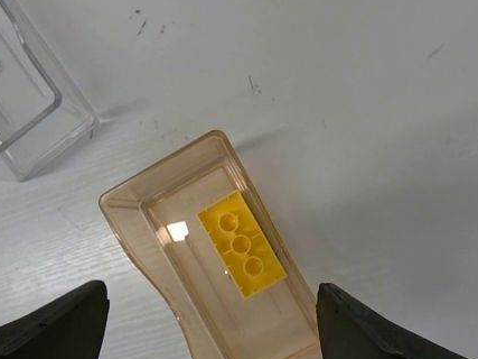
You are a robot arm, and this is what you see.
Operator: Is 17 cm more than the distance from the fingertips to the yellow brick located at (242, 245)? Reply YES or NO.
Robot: YES
